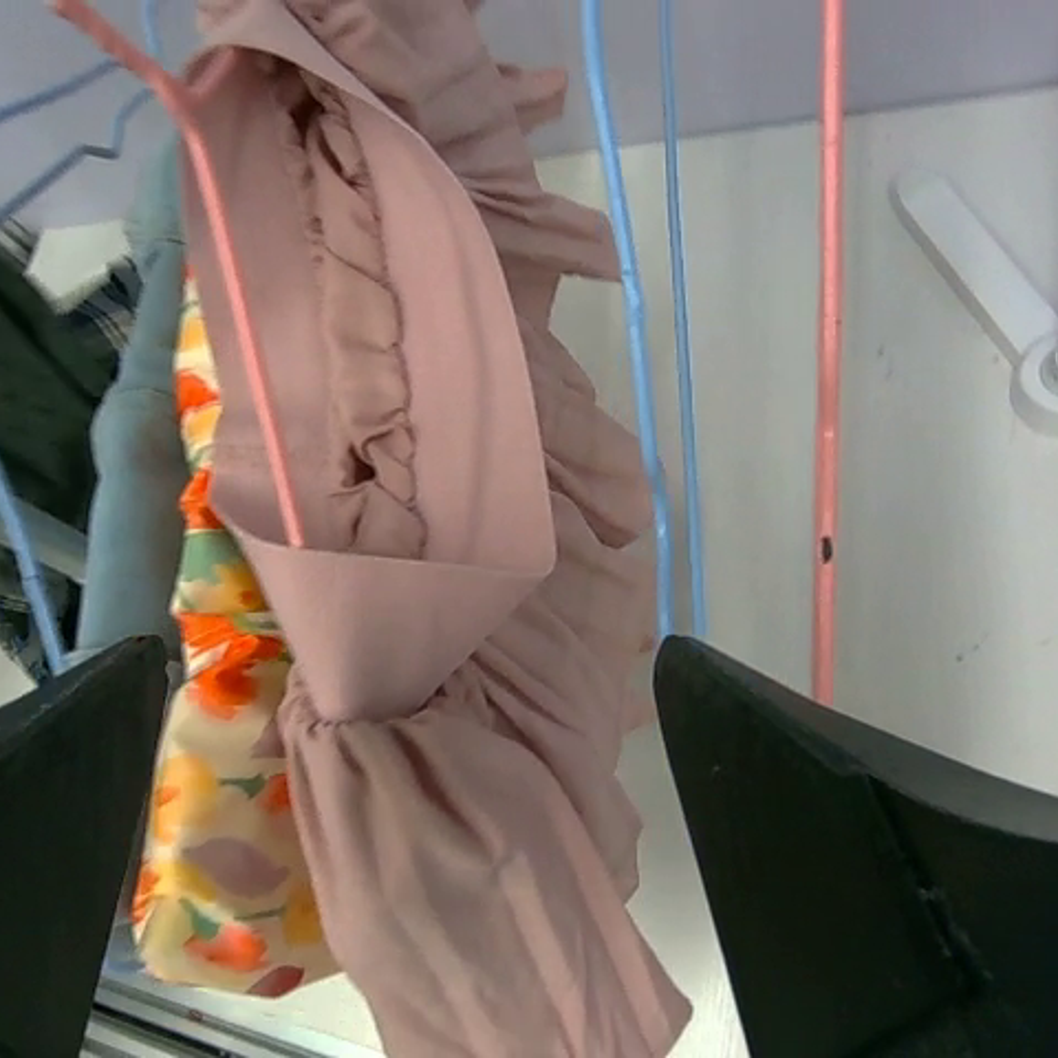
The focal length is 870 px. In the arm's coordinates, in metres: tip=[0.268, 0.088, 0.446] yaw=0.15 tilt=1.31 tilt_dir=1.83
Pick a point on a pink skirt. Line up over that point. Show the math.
Pink skirt: pixel (433, 441)
Spot straight below the gripper: (698, 839)
Error right in the picture ≈ -0.028 m
Error up in the picture ≈ 0.093 m
Picture right, in the arm's axes = (cos(yaw), sin(yaw)) = (cos(0.15), sin(0.15)) = (0.989, 0.149)
Picture up, in the arm's axes = (-sin(yaw), cos(yaw)) = (-0.149, 0.989)
Move = error right * picture right + error up * picture up = -0.028 * (0.989, 0.149) + 0.093 * (-0.149, 0.989) = (-0.042, 0.088) m
Target = tip + move = (0.268, 0.088) + (-0.042, 0.088) = (0.226, 0.176) m
Distance to move = sqrt((-0.042)^2 + 0.088^2) = 0.098 m
Lined up before the move (within 0.02 m)? 0.098 >= 0.02, so no
